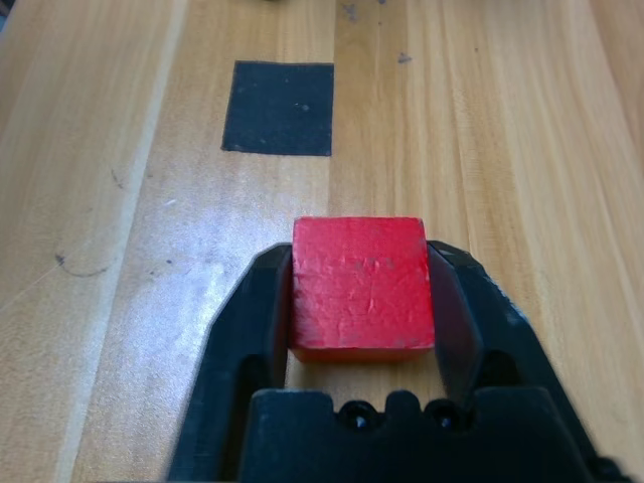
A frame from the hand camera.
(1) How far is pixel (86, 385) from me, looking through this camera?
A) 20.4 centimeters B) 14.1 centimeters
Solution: B)
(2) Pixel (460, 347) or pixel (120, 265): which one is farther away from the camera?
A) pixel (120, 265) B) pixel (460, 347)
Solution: A)
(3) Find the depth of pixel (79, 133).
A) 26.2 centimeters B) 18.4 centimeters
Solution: B)
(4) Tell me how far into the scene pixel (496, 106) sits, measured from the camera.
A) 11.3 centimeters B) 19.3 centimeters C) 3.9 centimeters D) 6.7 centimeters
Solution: B)
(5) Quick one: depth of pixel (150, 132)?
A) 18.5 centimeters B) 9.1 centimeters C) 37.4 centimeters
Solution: A)
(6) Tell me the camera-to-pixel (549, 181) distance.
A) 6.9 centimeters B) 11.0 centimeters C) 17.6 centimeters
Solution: C)
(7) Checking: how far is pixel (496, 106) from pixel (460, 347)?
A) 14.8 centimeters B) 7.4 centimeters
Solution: A)
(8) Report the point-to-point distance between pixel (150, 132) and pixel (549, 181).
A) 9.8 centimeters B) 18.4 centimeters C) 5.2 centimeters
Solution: B)
